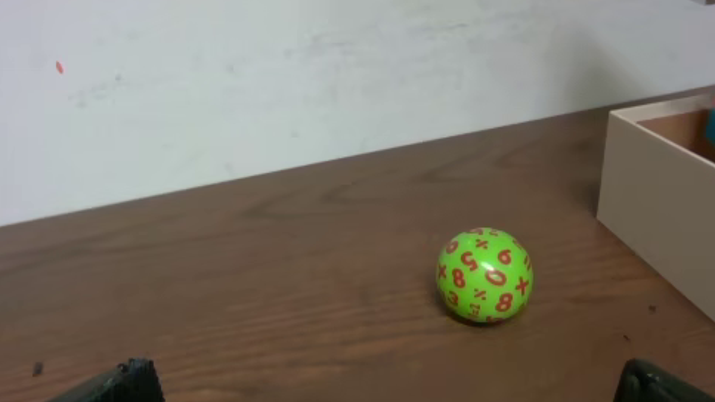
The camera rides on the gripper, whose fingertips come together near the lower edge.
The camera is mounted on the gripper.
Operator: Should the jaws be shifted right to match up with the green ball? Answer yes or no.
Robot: yes
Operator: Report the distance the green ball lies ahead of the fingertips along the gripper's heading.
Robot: 7.5 inches
